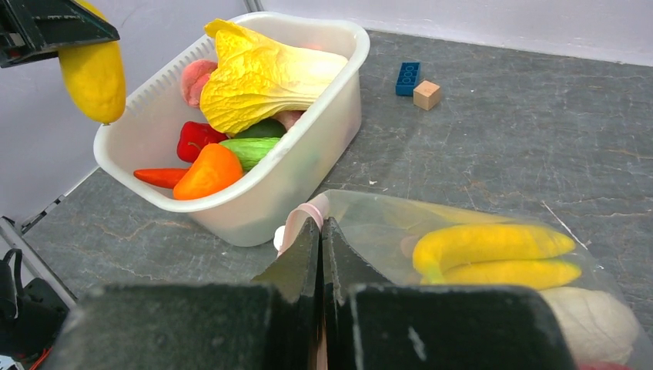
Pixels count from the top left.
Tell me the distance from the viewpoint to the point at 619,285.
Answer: About 32.8 cm.
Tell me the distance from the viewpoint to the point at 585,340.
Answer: About 29.4 cm.
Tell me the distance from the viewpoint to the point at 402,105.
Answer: About 54.6 cm.
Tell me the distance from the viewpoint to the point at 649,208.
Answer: About 36.4 cm.
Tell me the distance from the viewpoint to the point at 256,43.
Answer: About 38.5 cm.
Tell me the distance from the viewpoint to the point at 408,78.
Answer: About 54.8 cm.
